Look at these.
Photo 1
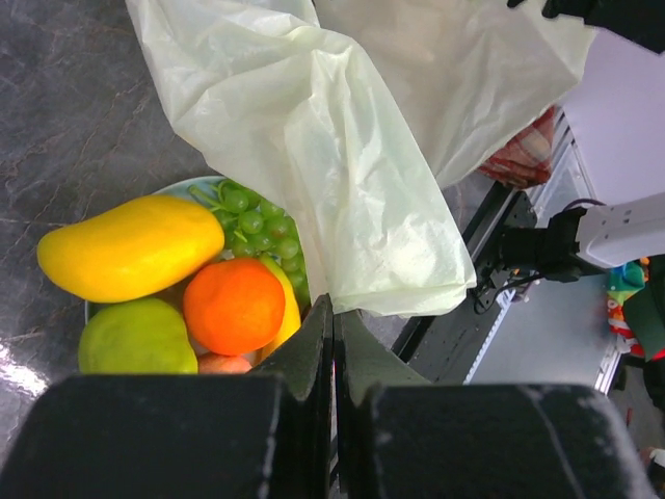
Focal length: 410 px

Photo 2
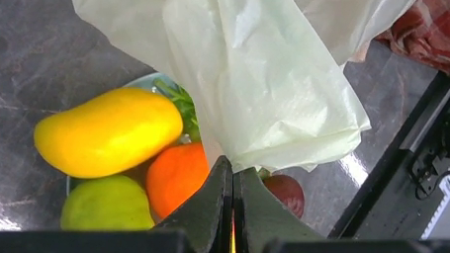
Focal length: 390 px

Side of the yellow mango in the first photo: left.
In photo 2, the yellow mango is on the left.
